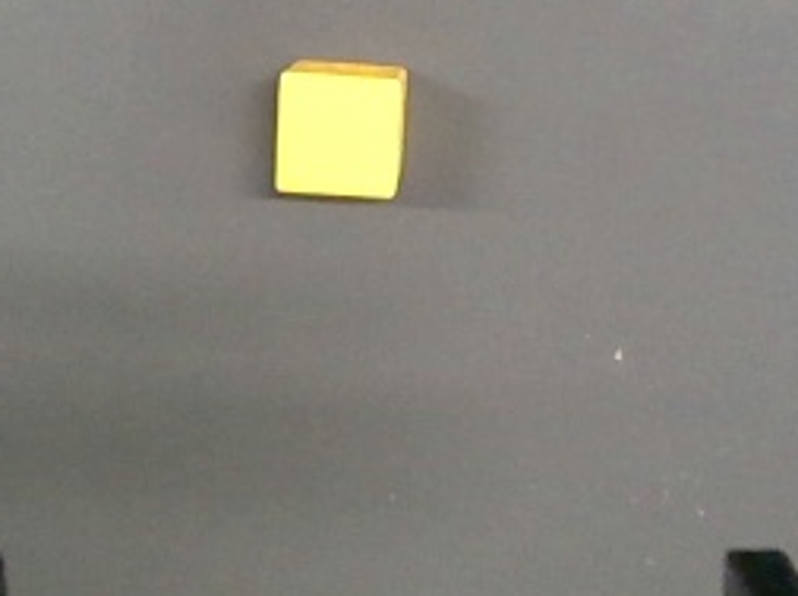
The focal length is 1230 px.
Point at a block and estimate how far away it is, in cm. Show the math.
Location: (339, 134)
Edge pixels: (336, 197), (343, 65)
Size in pixels = √((343 - 336)² + (197 - 65)²) = 132 px
True size ≈ 5.4 cm
Distance from the camera = focal length × true size / size in pixels = 1230 × 5.4 / 132 = 50.3 cm
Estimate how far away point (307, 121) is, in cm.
49.7
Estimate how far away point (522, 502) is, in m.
0.572
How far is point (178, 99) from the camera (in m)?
0.543
